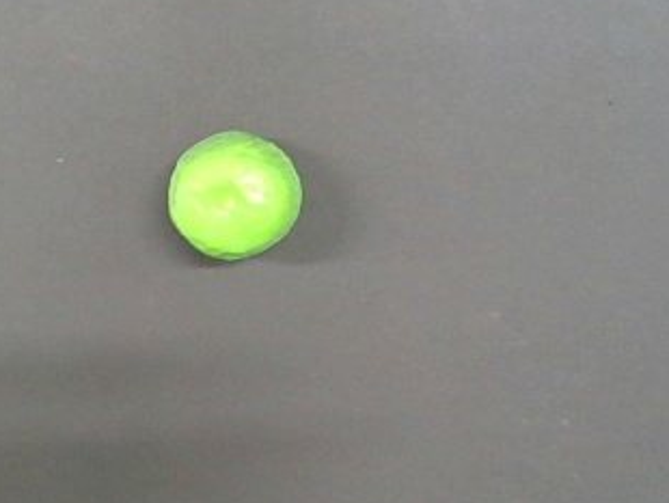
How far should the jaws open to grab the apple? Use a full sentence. The span of the apple from edge to edge is 7.6 centimetres.
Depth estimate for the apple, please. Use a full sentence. From where the picture was taken, the apple is about 45.2 centimetres away.
